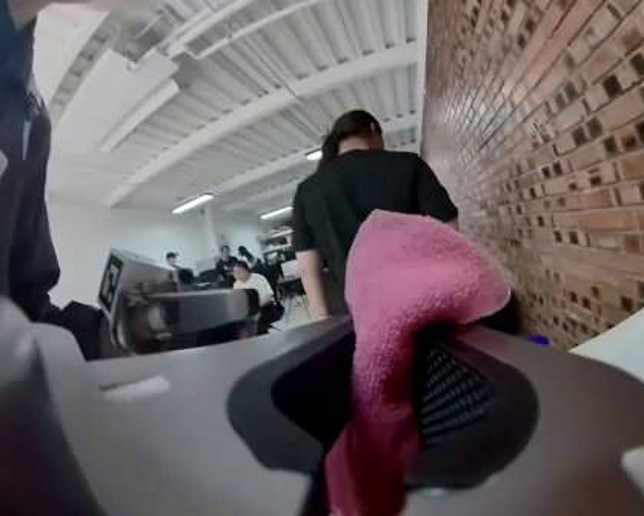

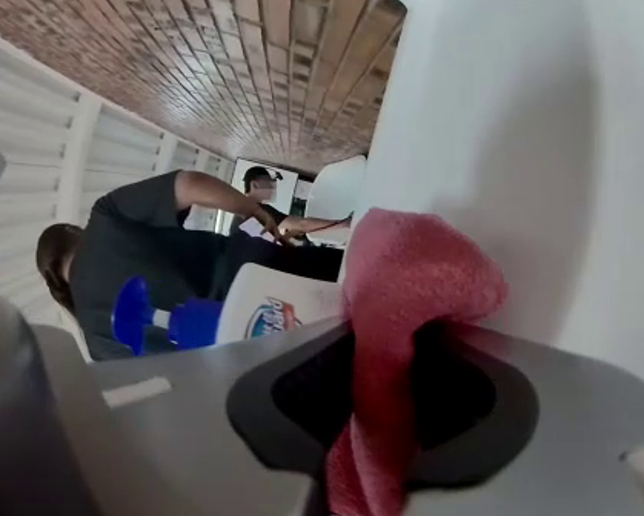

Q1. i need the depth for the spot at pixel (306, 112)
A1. approximately 32.2 inches

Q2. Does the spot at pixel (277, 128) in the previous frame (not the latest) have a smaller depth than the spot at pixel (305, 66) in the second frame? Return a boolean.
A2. false

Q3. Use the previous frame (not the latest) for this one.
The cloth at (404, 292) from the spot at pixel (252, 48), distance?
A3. approximately 94.5 inches

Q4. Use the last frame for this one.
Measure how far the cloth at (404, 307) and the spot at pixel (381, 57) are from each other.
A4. approximately 19.8 inches

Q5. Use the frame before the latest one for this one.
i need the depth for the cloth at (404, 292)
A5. approximately 3.5 inches

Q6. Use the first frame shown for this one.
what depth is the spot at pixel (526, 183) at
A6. approximately 26.3 inches

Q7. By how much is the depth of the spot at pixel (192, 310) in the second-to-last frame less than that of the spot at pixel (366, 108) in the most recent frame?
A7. 17.8 inches

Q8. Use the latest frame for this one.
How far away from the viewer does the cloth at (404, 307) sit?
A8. approximately 3.2 inches

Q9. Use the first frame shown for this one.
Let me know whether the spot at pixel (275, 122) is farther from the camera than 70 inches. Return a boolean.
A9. true

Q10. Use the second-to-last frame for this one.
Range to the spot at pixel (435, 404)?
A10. approximately 3.5 inches

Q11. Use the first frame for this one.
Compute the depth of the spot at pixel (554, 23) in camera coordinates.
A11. approximately 7.4 inches

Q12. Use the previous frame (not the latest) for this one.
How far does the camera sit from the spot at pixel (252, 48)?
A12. approximately 61.2 inches

